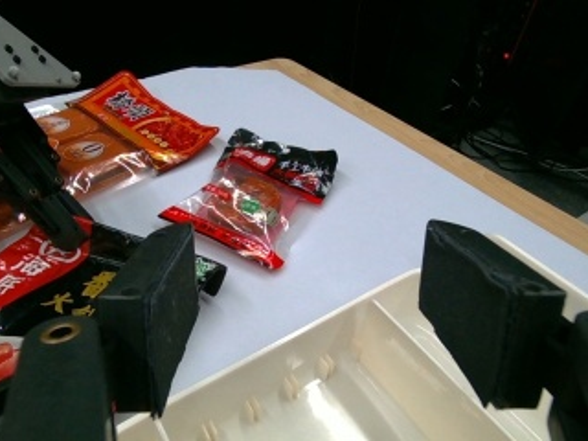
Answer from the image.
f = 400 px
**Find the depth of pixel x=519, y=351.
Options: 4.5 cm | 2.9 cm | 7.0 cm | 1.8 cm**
7.0 cm

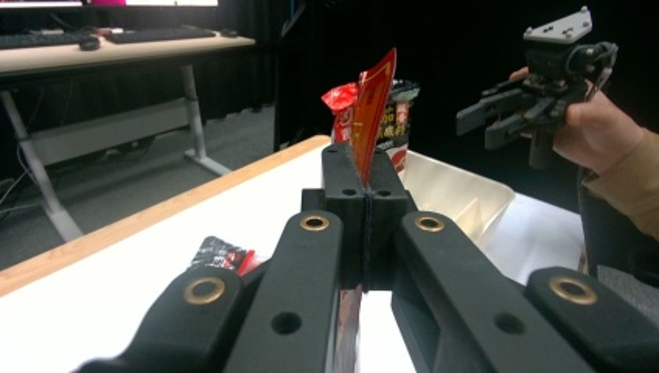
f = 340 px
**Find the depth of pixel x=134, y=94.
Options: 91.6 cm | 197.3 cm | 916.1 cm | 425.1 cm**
197.3 cm

